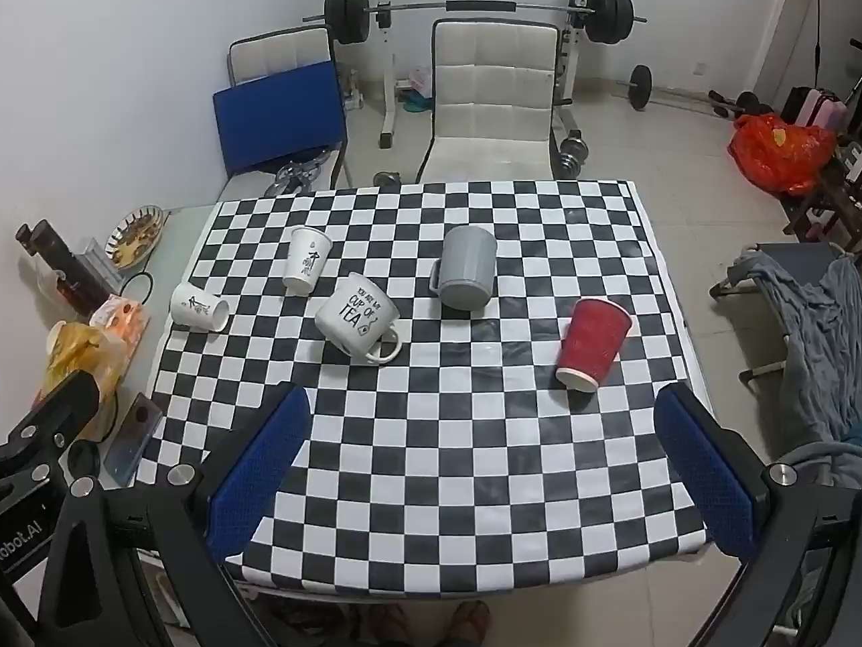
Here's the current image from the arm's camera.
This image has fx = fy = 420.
Input: Looking at a see-through print of this image from the printed side, is the barbell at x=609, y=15 to the right or left of the smaller white cup at x=192, y=306?
Output: Right.
Input: If the arm picks up the barbell and sets it down on the smaller white cup at x=192, y=306, is its sideways motion in the image leftward?
Output: Yes.
Input: In a depth visualization where nearer surfaces are drawn brighter, which would appear brighter, the smaller white cup at x=192, y=306 or the barbell?
Output: The smaller white cup.
Input: If the camera may only move in a straight line, which of the barbell or the smaller white cup at x=192, y=306 is the shorter trip to bump?
Output: The smaller white cup.
Input: If the camera panned left, would the red ribbed paper cup at x=598, y=330's distance from the centre of the view grow?
Output: Yes.
